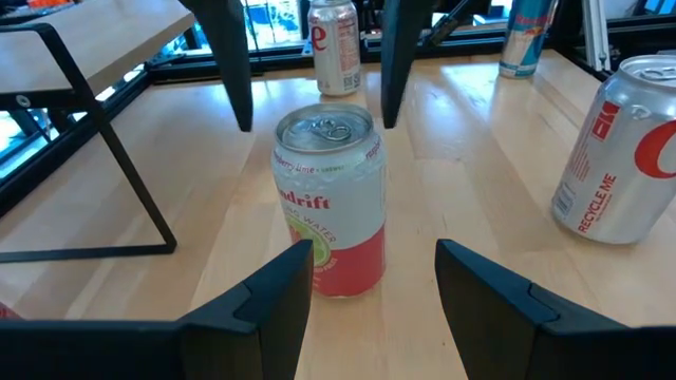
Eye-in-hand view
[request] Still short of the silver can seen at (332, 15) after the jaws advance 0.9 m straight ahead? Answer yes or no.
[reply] no
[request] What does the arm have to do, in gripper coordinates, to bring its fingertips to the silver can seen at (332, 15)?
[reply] 2.3 cm to the left, 12.1 cm up, 38.2 cm forward
